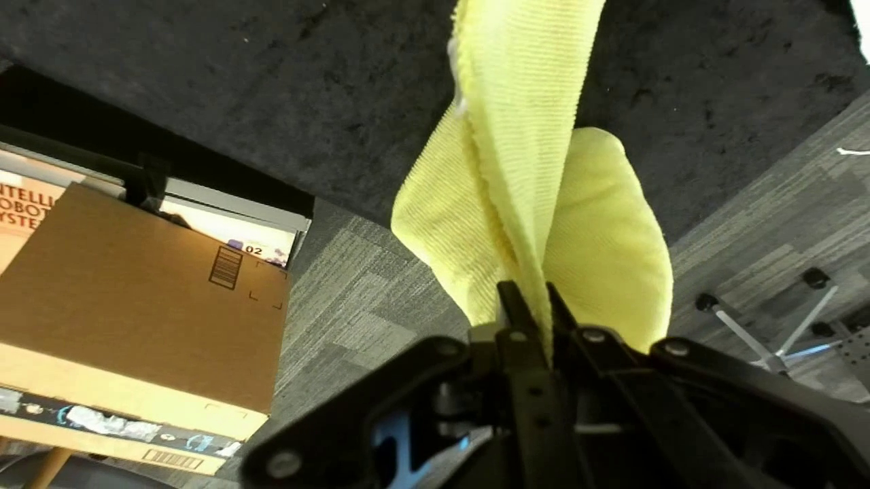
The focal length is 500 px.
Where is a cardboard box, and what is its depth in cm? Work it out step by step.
Location: (143, 310)
Edges: (114, 456), (158, 218)
Apparent size = √((158 − 114)² + (456 − 218)²) = 242 px
Actual size ≈ 33.3 cm
Depth = focal length × actual size ÷ apparent size = 500 × 33.3 ÷ 242 = 68.8 cm
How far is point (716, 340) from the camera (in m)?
2.106
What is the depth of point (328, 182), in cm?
32.8
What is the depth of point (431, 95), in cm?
29.2
